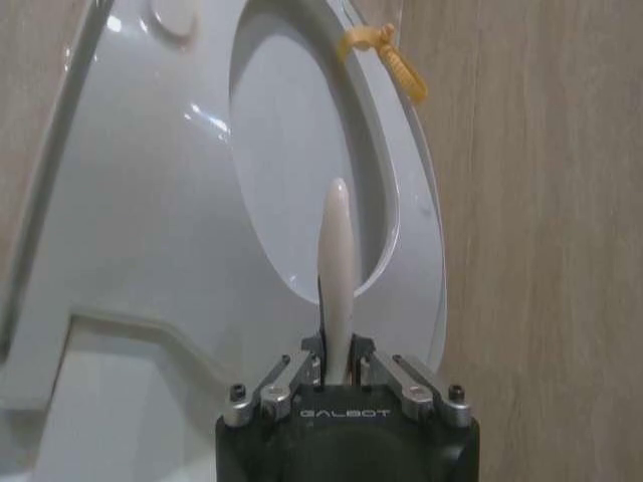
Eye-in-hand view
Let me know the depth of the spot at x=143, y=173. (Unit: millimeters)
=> approximately 222 mm
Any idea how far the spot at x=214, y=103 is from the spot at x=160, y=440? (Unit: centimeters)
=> approximately 19.4 cm
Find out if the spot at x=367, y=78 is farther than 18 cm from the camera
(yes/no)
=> yes
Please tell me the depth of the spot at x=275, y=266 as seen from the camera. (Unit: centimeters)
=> approximately 27.4 cm
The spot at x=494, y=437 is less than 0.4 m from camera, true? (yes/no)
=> no
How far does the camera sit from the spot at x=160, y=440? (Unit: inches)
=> approximately 9.4 in
